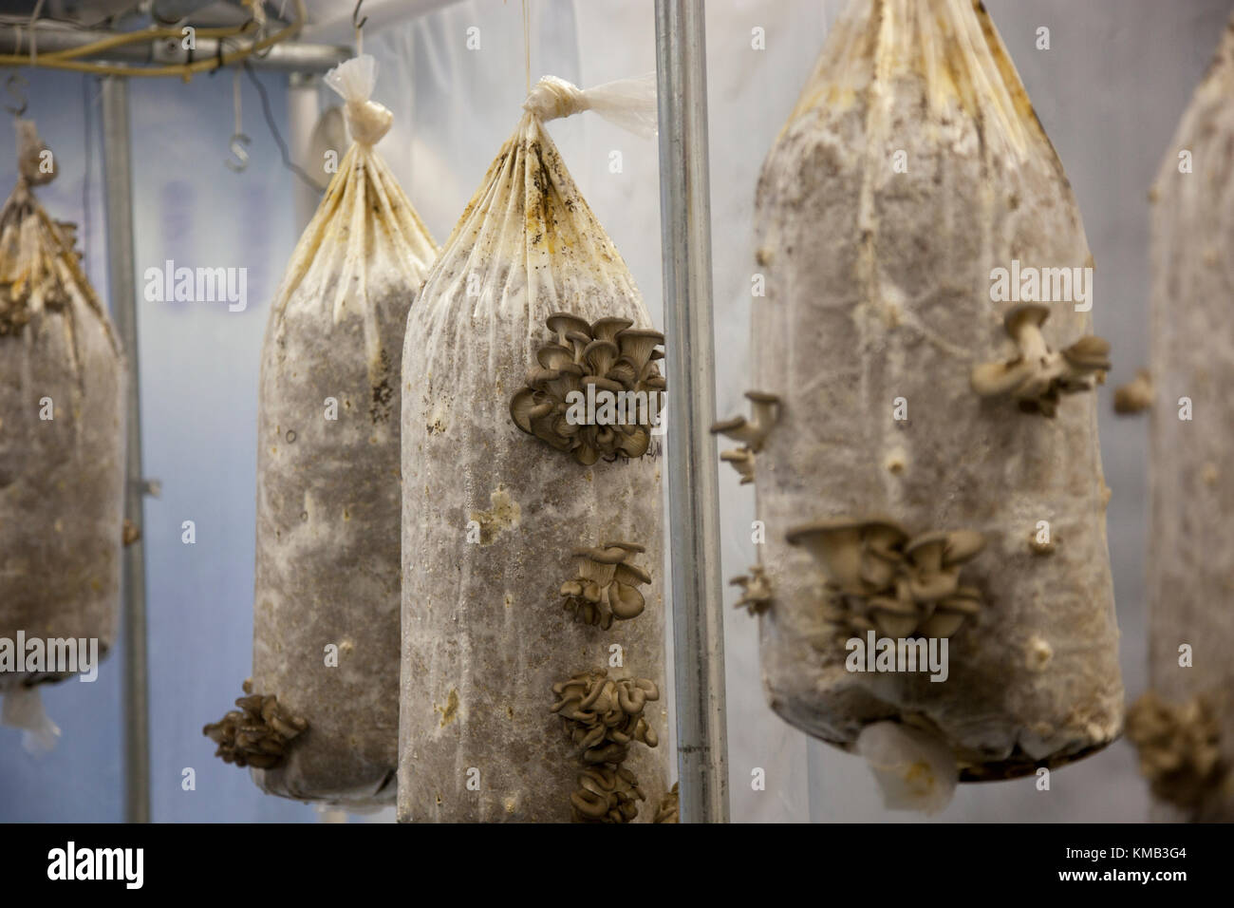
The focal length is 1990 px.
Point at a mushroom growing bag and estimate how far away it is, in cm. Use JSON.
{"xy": [331, 482], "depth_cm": 188.8}
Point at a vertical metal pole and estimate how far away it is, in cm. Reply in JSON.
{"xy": [134, 440], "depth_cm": 227.5}
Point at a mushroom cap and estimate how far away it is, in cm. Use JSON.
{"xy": [834, 550], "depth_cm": 146.1}
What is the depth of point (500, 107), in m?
2.208
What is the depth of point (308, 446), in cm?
188.9
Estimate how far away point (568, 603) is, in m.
1.695
